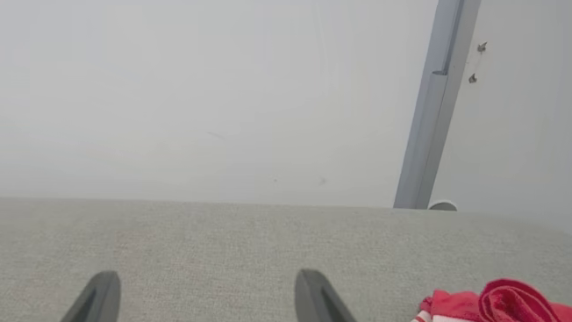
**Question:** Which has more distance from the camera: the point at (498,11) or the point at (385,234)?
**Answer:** The point at (498,11)

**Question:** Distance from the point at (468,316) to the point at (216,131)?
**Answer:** 0.419 m

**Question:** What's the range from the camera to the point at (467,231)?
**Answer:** 0.444 m

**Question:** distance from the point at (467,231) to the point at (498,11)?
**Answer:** 0.308 m

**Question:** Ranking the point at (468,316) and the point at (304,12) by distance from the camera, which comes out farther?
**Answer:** The point at (304,12)

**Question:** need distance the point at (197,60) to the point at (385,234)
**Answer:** 0.329 m

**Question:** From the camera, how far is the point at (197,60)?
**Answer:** 0.576 m

